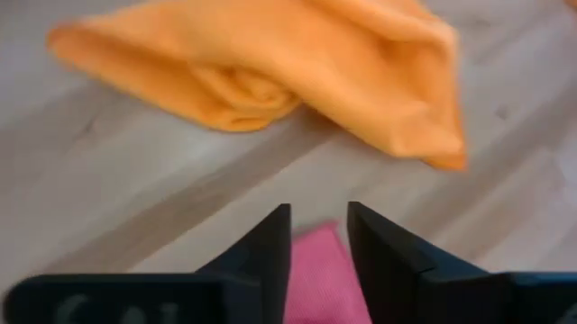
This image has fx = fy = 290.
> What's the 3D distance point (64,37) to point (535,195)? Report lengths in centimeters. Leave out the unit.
43.4
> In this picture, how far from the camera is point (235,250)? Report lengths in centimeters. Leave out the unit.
6.9
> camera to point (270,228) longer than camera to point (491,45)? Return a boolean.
false
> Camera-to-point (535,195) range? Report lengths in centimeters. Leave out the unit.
29.3
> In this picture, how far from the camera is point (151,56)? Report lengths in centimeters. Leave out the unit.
20.7
